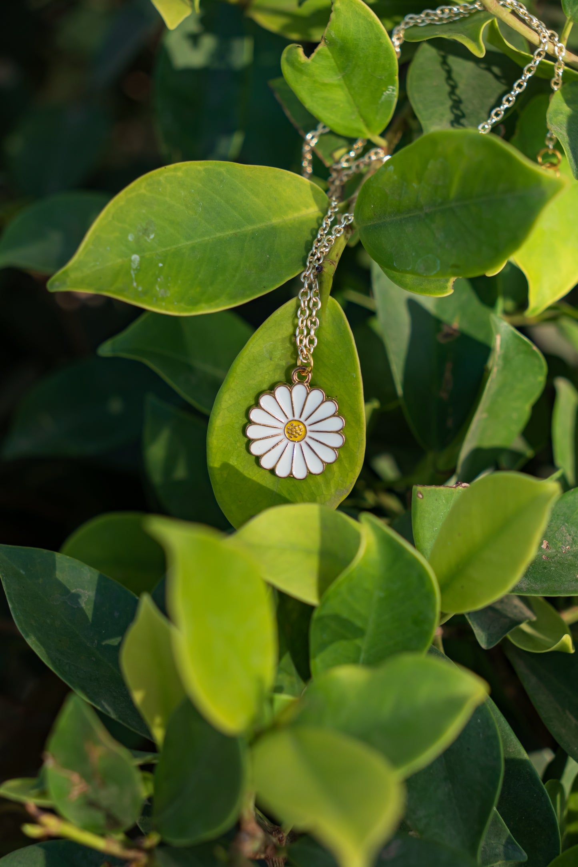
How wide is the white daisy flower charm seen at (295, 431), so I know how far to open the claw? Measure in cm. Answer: 1.9 cm.
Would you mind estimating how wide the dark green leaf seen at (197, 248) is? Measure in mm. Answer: 28 mm.
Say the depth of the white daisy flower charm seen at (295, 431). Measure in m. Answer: 0.179 m.
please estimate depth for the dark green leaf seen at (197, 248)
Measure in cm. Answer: 17.1 cm.
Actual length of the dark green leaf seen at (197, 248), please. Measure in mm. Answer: 53 mm.
